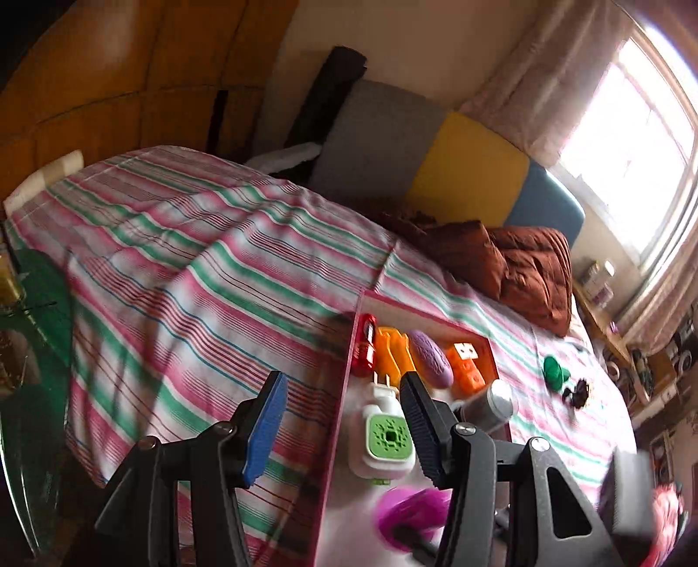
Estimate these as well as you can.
Prompt: dist the brown quilt at pixel x=524, y=257 to the spot at x=358, y=92? Use centimetres.
Response: I'd say 83.5 cm.

Prompt: how much further is the spot at x=358, y=92 than the spot at x=356, y=477 from the cam
Use centimetres.
Response: Close to 61.2 cm.

Prompt: Which has the larger depth value, the spot at x=248, y=264 or the brown quilt at pixel x=524, y=257?
Response: The brown quilt at pixel x=524, y=257, by depth.

Prompt: Let me know the depth of the spot at x=149, y=446. Use centimetres.
Response: Approximately 6.0 cm.

Prompt: Where along the depth axis is the spot at x=218, y=235, counting from the camera? Use centimetres.
Response: Around 32.3 cm.

Prompt: Let me know the depth of the spot at x=143, y=380. Use centimetres.
Response: Roughly 16.9 cm from the viewpoint.

Prompt: Please report the distance between the lens and the spot at x=289, y=107. Use centimetres.
Response: I'd estimate 106.1 cm.

